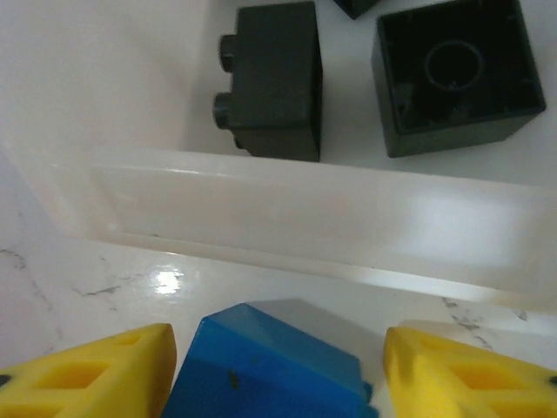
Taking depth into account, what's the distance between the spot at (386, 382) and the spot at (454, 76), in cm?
I'd say 8 cm.
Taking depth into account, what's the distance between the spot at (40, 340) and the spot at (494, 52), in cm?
I'd say 16 cm.
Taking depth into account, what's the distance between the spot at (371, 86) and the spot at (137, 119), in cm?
I'd say 7 cm.
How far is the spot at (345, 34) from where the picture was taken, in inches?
The camera is 4 in from the spot at (345, 34).
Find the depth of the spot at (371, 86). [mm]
106 mm from the camera.
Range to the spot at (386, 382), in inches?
Estimated at 4 in.
